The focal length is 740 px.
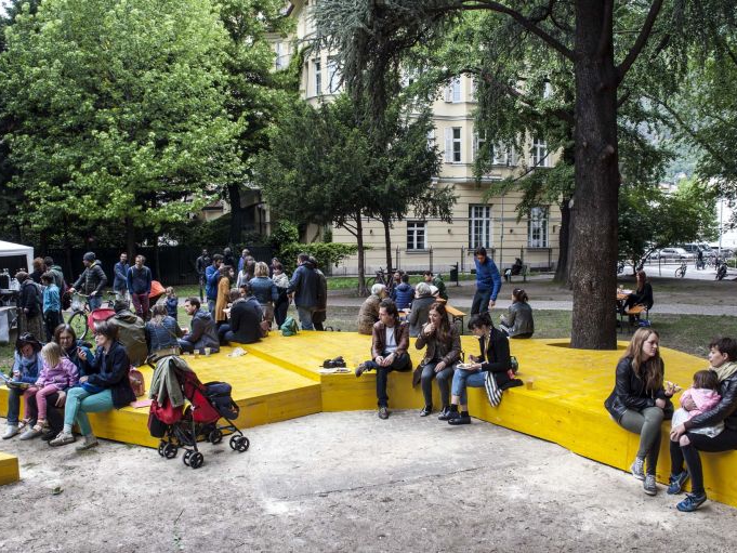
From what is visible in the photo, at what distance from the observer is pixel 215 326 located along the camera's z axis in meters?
13.2

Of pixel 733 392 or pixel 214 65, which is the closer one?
pixel 733 392

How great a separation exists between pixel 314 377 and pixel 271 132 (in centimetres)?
2180

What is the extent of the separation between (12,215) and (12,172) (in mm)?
2144

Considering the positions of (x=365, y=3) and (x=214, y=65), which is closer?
(x=365, y=3)

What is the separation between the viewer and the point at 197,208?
1300 inches

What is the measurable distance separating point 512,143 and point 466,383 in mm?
19217

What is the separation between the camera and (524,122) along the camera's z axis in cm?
2745

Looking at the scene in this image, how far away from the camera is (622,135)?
27.1 meters

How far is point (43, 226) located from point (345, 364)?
24.7 metres

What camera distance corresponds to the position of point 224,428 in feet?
28.4

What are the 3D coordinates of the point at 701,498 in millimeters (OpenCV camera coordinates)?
(2884, 1920, 6406)

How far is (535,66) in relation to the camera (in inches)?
750

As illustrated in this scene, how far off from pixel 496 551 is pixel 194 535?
246cm

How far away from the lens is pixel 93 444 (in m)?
8.65

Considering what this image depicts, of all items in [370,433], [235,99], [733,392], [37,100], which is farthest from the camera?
[235,99]

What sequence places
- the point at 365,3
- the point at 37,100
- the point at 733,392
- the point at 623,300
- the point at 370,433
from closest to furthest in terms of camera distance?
1. the point at 733,392
2. the point at 370,433
3. the point at 365,3
4. the point at 623,300
5. the point at 37,100

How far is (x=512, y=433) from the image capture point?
8.88 meters

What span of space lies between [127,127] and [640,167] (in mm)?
20996

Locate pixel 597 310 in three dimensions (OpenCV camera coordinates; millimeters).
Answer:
(3946, 577, 12752)

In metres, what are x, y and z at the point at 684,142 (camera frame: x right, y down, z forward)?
(13.45, -5.71, 31.53)

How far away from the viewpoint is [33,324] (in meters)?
15.5

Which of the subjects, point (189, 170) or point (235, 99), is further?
point (235, 99)
